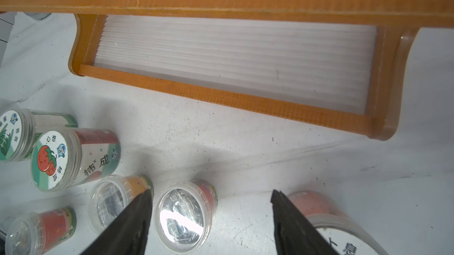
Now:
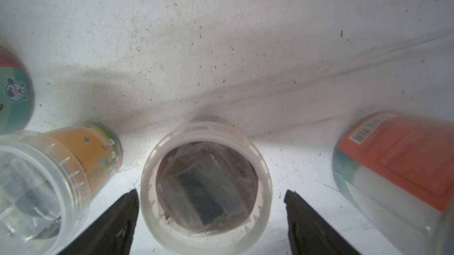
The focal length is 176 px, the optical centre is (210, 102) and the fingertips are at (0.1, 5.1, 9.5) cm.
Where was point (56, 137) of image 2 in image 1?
[127, 179]
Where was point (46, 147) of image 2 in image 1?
[124, 183]
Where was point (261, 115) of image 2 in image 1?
[228, 183]
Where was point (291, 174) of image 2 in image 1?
[248, 227]
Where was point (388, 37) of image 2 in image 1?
[301, 143]
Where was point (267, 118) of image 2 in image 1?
[232, 185]
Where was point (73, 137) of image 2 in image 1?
[133, 180]
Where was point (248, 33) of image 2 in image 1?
[222, 135]
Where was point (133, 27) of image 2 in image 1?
[168, 128]
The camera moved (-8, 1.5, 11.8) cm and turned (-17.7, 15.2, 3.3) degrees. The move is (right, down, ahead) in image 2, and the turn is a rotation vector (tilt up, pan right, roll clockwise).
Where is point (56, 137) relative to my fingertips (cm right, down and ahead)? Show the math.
In image 1: (127, 179)
Lens distortion: small, but non-square pixels can throw off triangulation
Estimated depth ≈ 10.8 cm
Right of the camera ≈ -9.5 cm
Down from the camera ≈ 2.0 cm
From the fingertips = (right, down, depth) - fingertips = (-9.5, 2.0, 10.8) - (0.1, 5.1, 9.5) = (-9.6, -3.1, 1.3) cm
Between the fingers? no
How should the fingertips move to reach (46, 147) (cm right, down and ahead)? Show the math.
In image 1: (124, 183)
Lens distortion: small, but non-square pixels can throw off triangulation
Estimated depth ≈ 9.7 cm
Right of the camera ≈ -9.1 cm
Down from the camera ≈ 2.3 cm
From the fingertips = (right, down, depth) - fingertips = (-9.1, 2.3, 9.7) - (0.1, 5.1, 9.5) = (-9.2, -2.8, 0.2) cm
Between the fingers? no
